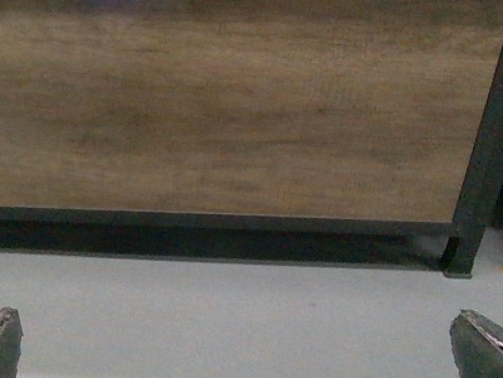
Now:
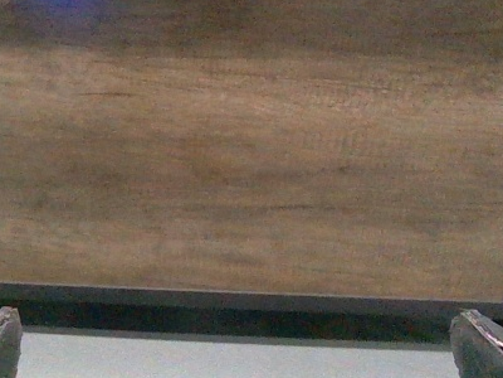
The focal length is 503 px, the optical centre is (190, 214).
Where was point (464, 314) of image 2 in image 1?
on the gripper
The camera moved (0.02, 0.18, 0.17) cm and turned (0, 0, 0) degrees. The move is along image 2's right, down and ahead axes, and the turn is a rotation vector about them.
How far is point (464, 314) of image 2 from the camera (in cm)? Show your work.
Match in image 1: it moves with the camera, so can't triangulate
Depth ≈ 9.7 cm
